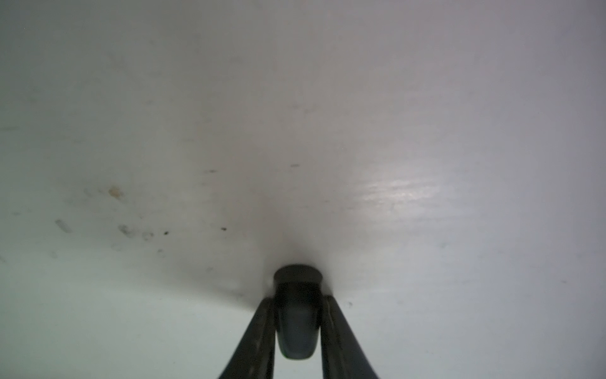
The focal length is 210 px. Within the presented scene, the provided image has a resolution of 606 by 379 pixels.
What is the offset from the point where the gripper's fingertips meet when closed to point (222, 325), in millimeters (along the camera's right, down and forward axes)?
(-35, 8, 1)

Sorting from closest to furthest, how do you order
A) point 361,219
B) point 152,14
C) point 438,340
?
point 152,14 < point 361,219 < point 438,340

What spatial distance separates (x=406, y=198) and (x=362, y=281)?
0.04 metres

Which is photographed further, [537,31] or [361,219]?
[361,219]

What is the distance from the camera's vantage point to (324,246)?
7.2cm

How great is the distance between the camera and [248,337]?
0.07m

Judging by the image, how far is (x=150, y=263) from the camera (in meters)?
0.08

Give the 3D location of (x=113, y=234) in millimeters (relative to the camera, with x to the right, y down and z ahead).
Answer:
(-62, 15, 70)

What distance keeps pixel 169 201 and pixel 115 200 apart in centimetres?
1.6

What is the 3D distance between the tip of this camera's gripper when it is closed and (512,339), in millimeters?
101

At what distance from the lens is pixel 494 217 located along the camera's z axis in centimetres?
6.4

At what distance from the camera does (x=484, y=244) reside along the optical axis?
0.07 m

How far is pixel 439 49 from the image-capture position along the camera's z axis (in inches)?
1.72

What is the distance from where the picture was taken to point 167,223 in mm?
68

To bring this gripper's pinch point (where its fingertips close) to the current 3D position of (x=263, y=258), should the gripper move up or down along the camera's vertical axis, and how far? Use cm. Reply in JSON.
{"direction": "up", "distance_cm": 2.7}

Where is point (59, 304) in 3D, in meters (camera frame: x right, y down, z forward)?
(-0.102, 0.047, 0.090)

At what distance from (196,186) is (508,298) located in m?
0.12

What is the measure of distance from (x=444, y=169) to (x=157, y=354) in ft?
0.50

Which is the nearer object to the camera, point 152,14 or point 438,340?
point 152,14

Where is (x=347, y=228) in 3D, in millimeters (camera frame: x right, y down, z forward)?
(15, 12, 68)

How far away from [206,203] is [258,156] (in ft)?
0.07

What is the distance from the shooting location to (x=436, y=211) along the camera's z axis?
2.53 inches

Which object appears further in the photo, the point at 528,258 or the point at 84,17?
the point at 528,258

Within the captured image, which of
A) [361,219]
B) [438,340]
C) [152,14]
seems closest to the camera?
[152,14]

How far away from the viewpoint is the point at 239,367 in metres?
0.06

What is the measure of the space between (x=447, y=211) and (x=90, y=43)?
0.10m

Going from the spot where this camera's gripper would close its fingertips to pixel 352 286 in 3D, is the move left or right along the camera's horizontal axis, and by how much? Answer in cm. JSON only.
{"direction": "right", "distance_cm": 2.0}
